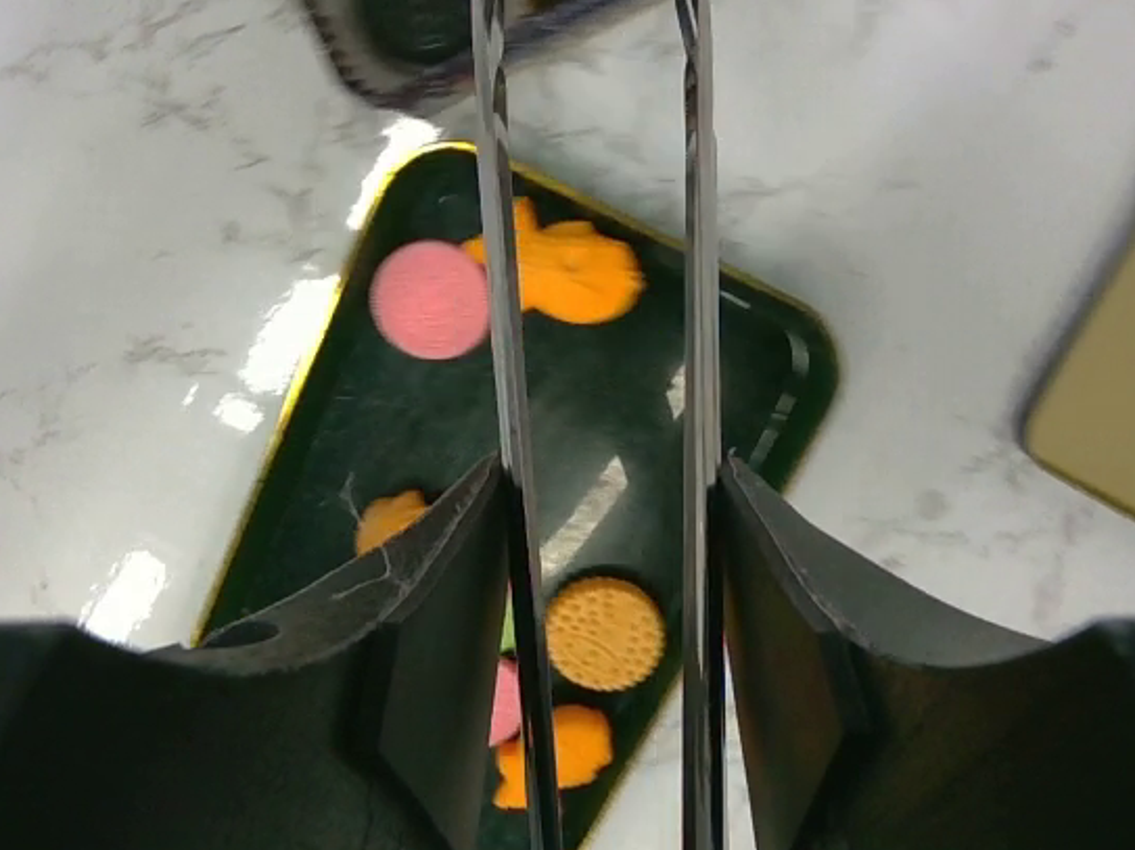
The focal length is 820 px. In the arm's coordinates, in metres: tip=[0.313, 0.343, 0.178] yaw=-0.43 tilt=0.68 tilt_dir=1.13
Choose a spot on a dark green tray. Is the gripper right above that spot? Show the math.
Dark green tray: at (381, 420)
Spot straight below the gripper: (610, 336)
Error right in the image ~ -0.091 m
Error up in the image ~ -0.033 m
Image right, in the arm's axes = (cos(yaw), sin(yaw)) = (cos(-0.43), sin(-0.43)) = (0.909, -0.417)
Image up, in the arm's axes = (-sin(yaw), cos(yaw)) = (0.417, 0.909)
Move = error right * image right + error up * image up = -0.091 * (0.909, -0.417) + (-0.033) * (0.417, 0.909) = (-0.096, 0.008) m
Target = tip + move = (0.313, 0.343) + (-0.096, 0.008) = (0.217, 0.351) m
Distance to move = sqrt((-0.096)**2 + 0.008**2) = 0.096 m
Lined up (within 0.02 m)? 0.096 >= 0.02, so no
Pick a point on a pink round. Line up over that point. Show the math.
Pink round: at (427, 291)
Spot straight below the gripper: (610, 336)
Error right in the image ~ -0.068 m
Error up in the image ~ 0.019 m
Image right, in the arm's axes = (cos(yaw), sin(yaw)) = (cos(-0.43), sin(-0.43)) = (0.909, -0.417)
Image up, in the arm's axes = (-sin(yaw), cos(yaw)) = (0.417, 0.909)
Move = error right * image right + error up * image up = -0.068 * (0.909, -0.417) + 0.019 * (0.417, 0.909) = (-0.054, 0.046) m
Target = tip + move = (0.313, 0.343) + (-0.054, 0.046) = (0.259, 0.389) m
Distance to move = sqrt((-0.054)**2 + 0.046**2) = 0.071 m
Lined up to begin with (within 0.02 m)? 0.071 >= 0.02, so no
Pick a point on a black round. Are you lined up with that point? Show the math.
Black round: at (412, 3)
Spot straight below the gripper: (610, 336)
Error right in the image ~ -0.066 m
Error up in the image ~ 0.118 m
Image right, in the arm's axes = (cos(yaw), sin(yaw)) = (cos(-0.43), sin(-0.43)) = (0.909, -0.417)
Image up, in the arm's axes = (-sin(yaw), cos(yaw)) = (0.417, 0.909)
Move = error right * image right + error up * image up = -0.066 * (0.909, -0.417) + 0.118 * (0.417, 0.909) = (-0.011, 0.135) m
Target = tip + move = (0.313, 0.343) + (-0.011, 0.135) = (0.302, 0.478) m
Distance to move = sqrt((-0.011)**2 + 0.135**2) = 0.135 m
Lined up (within 0.02 m)? 0.135 >= 0.02, so no
